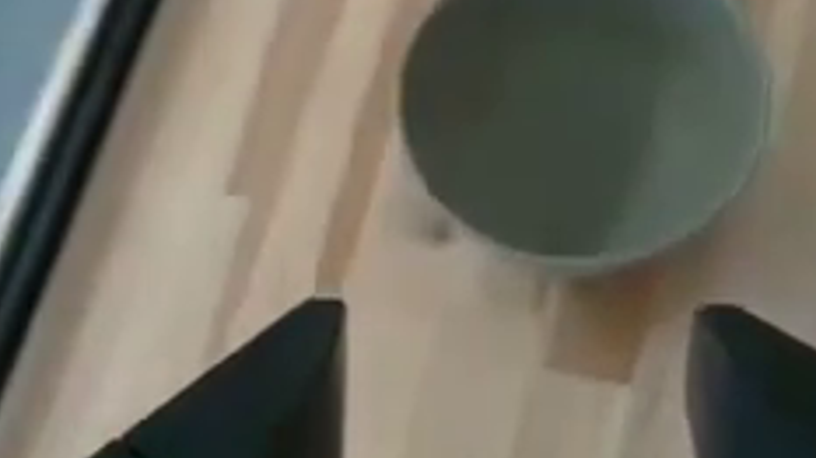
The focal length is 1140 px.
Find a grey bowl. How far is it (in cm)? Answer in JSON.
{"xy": [586, 103], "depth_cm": 51.5}
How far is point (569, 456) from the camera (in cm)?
47.2
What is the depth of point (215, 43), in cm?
58.1
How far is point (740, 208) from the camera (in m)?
0.507
